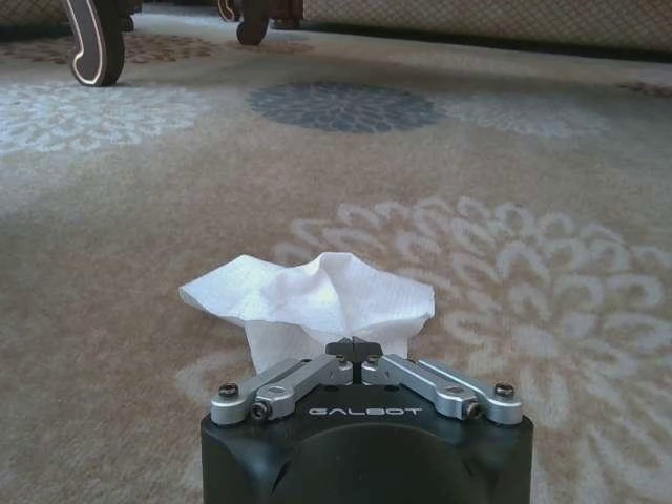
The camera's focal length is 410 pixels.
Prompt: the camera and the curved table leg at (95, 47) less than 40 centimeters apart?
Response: Nope.

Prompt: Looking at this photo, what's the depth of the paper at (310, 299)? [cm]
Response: Somewhere near 26.5 centimeters.

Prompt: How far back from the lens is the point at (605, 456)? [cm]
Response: Close to 20.8 centimeters.

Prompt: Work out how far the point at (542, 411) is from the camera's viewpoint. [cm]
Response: Close to 22.8 centimeters.

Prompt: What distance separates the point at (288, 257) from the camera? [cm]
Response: Roughly 34.2 centimeters from the viewpoint.

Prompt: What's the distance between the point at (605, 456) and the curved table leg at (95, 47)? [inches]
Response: Estimated: 36.4 inches.

